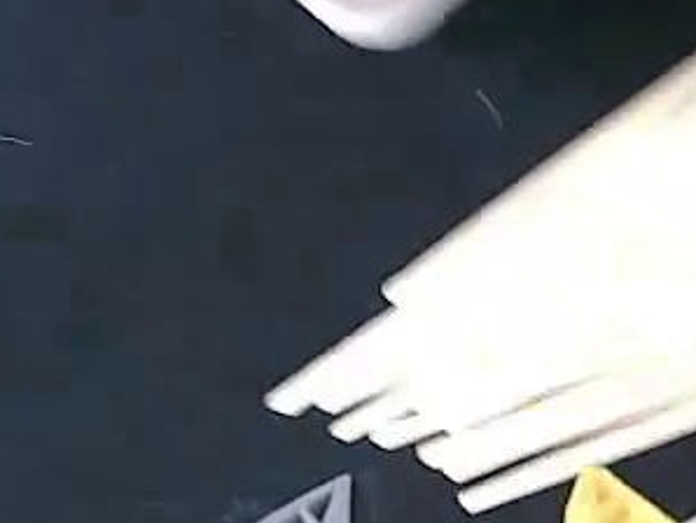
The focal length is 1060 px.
### Distance from the point at x=624, y=377 to the point at x=47, y=304, in centimetres? A rough figure will do.
14

### Estimate the camera's range to the point at x=61, y=514. (in centimetres) A rough figure will do.
27

### please estimate depth for the point at x=624, y=52
(in centimetres) A rough figure will do.
24

### Say the depth of the point at x=624, y=377. (in centimetres) A rough figure will do.
24

### Estimate depth: the point at x=624, y=323. (in centimetres) A rough figure will do.
24

### Distance of the point at x=15, y=85 from the lens, in centimetres? A rough figure will do.
27

